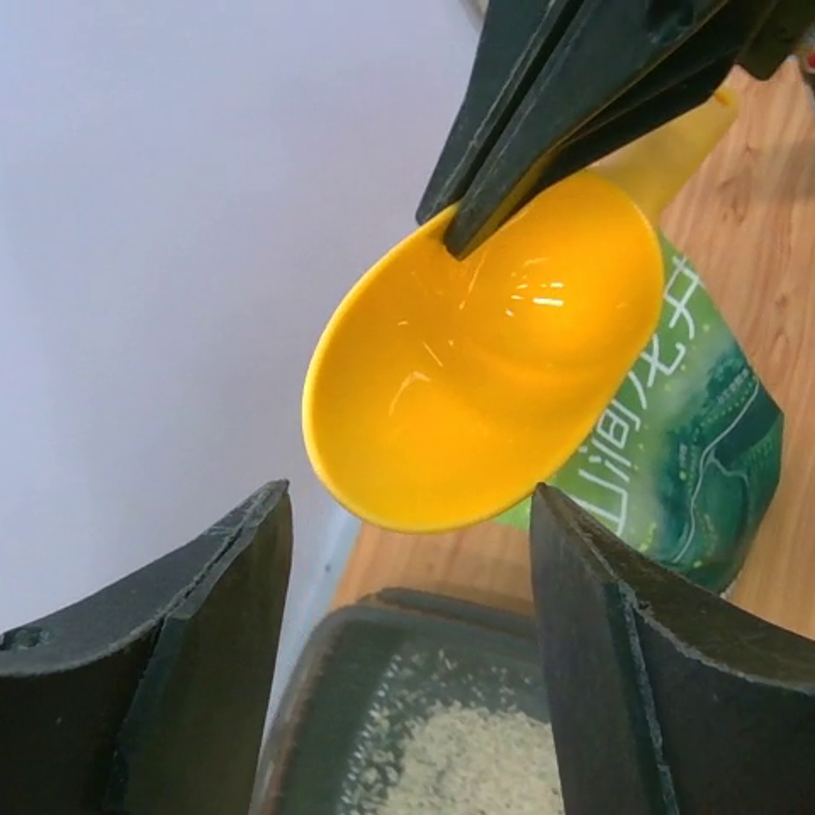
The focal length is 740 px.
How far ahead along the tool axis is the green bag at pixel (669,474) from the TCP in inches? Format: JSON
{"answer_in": 6.4}
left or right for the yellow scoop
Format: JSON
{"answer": "right"}
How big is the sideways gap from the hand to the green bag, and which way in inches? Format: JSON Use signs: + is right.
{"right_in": 5.9}
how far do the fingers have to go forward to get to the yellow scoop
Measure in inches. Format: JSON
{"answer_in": 2.1}
